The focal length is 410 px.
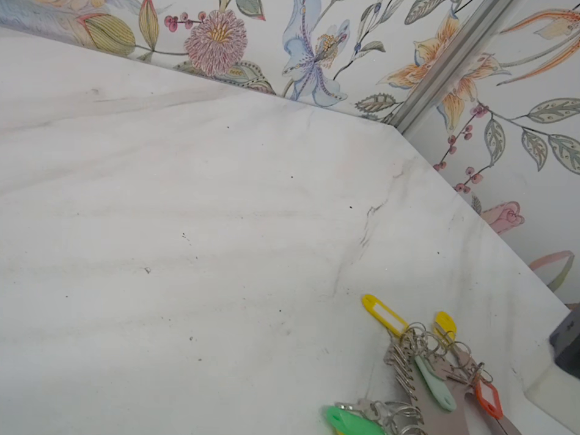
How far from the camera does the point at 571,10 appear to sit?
2.427 ft

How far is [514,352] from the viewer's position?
473 millimetres

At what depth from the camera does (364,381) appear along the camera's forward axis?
30.9 cm

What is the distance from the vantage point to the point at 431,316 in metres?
0.43

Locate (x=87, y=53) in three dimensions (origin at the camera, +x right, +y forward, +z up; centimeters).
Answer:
(-21.2, 40.5, 16.0)

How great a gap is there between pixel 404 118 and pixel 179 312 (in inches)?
29.08

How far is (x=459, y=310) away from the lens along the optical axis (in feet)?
1.55

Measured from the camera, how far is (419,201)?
629 mm

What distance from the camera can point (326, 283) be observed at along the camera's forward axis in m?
0.37

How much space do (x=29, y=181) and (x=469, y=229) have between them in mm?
597

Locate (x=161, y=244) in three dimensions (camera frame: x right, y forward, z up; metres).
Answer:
(-0.094, 0.284, -0.018)

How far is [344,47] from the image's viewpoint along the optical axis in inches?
27.14

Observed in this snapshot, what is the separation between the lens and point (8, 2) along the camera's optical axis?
381mm

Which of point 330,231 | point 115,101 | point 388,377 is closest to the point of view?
point 388,377

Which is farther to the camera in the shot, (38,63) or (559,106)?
(559,106)

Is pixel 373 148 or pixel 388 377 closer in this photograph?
pixel 388 377

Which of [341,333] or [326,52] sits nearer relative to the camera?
[341,333]

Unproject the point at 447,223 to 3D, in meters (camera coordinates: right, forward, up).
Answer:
(0.212, 0.632, -0.011)

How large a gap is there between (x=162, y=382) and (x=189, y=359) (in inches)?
0.93

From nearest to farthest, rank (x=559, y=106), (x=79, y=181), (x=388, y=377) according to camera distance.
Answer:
(x=79, y=181) → (x=388, y=377) → (x=559, y=106)

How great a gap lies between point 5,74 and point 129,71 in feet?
0.45

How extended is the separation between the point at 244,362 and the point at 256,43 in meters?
0.45

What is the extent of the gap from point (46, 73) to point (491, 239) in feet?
2.07
